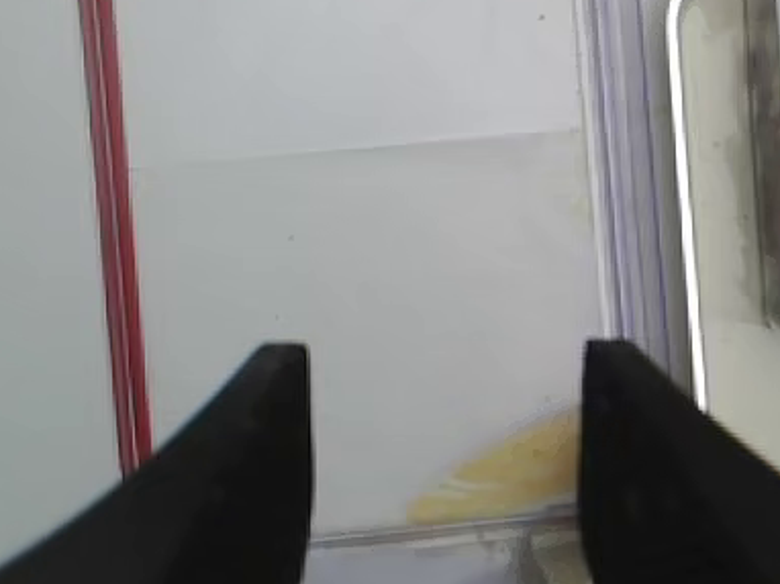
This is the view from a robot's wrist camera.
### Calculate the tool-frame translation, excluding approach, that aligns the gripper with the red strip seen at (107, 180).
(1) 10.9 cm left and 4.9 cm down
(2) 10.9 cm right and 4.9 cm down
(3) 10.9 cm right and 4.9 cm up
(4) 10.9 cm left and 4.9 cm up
(1)

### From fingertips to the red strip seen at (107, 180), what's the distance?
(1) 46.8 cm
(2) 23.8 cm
(2)

